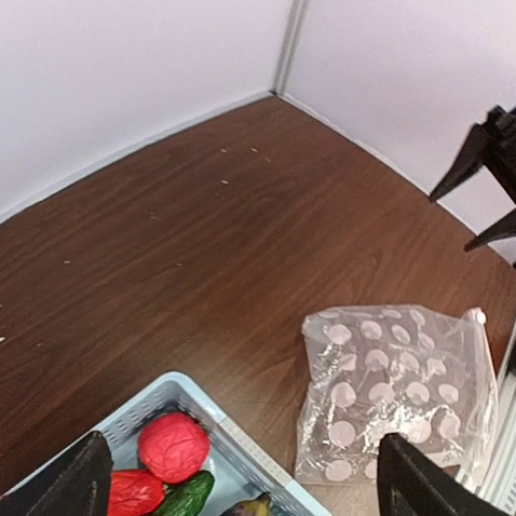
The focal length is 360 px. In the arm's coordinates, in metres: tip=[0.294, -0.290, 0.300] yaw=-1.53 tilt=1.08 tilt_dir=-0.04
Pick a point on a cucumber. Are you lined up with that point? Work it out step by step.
Cucumber: at (186, 499)
Where the gripper would land, going straight down: (204, 488)
Gap right in the picture: about -0.016 m
Gap up in the picture: about -0.011 m
Picture right, in the arm's axes = (cos(yaw), sin(yaw)) = (cos(-1.53), sin(-1.53)) = (0.041, -0.999)
Picture up, in the arm's axes = (-sin(yaw), cos(yaw)) = (0.999, 0.041)
Move = gap right * picture right + gap up * picture up = -0.016 * (0.041, -0.999) + (-0.011) * (0.999, 0.041) = (-0.012, 0.016) m
New position = tip + move = (0.294, -0.290) + (-0.012, 0.016) = (0.282, -0.274) m
Distance to move = sqrt((-0.012)^2 + 0.016^2) = 0.02000 m
Lined up (within 0.02 m)? 0.02000 >= 0.02, so no
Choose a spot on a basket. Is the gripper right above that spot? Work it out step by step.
Basket: at (244, 470)
Where the gripper would land, going straight down: (204, 488)
Gap right in the picture: about 0.039 m
Gap up in the picture: about 0.020 m
Picture right, in the arm's axes = (cos(yaw), sin(yaw)) = (cos(-1.53), sin(-1.53)) = (0.041, -0.999)
Picture up, in the arm's axes = (-sin(yaw), cos(yaw)) = (0.999, 0.041)
Move = gap right * picture right + gap up * picture up = 0.039 * (0.041, -0.999) + 0.020 * (0.999, 0.041) = (0.022, -0.038) m
New position = tip + move = (0.294, -0.290) + (0.022, -0.038) = (0.316, -0.328) m
Distance to move = sqrt(0.022^2 + (-0.038)^2) = 0.044 m
Lined up (within 0.02 m)? 0.044 >= 0.02, so no
